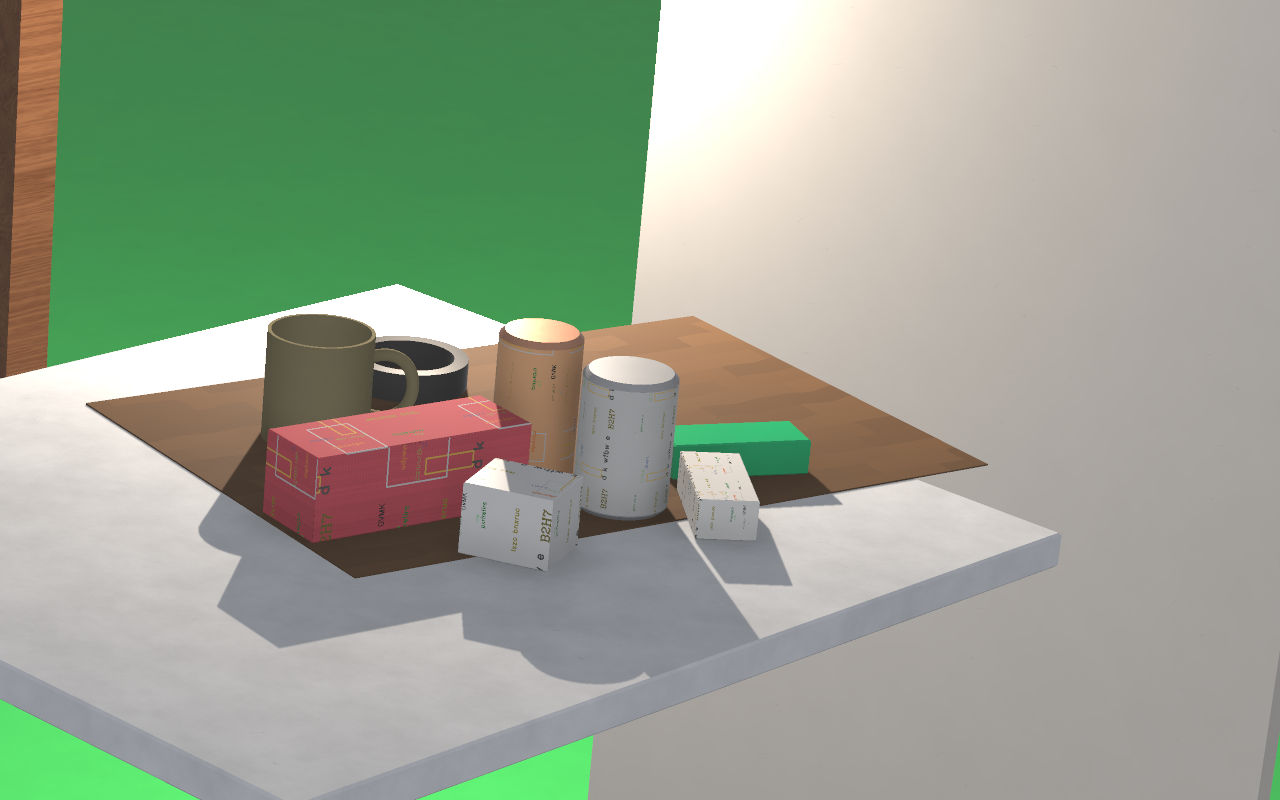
How much is the distance from the can at pixel x=542, y=385 to the block at pixel x=749, y=442 in metres? Format: JSON -> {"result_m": 0.19}
Under 7 meters from the camera, the mug at pixel x=323, y=370? Format: JSON -> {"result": true}
What's the depth of the box at pixel x=520, y=514 in this frame in metres? Format: JSON -> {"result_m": 3.07}
Tell me how far into the scene the can at pixel x=542, y=385 sits, measured from the camera. (in metres) Format: JSON -> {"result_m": 3.21}
What is the direct line distance between the box at pixel x=520, y=514 and the mug at pixel x=323, y=370 in metres? Format: JSON -> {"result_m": 0.26}
What is the true 3D distance from the spot at pixel x=565, y=360 to the spot at pixel x=1186, y=664 in metres? Format: JSON -> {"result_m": 0.72}
Report the depth value at the block at pixel x=749, y=442. (in metres) Format: JSON -> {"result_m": 3.30}
quick check: the spot at pixel x=766, y=775 or the spot at pixel x=565, y=360 closer to cam? Format: JSON -> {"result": "spot at pixel x=565, y=360"}
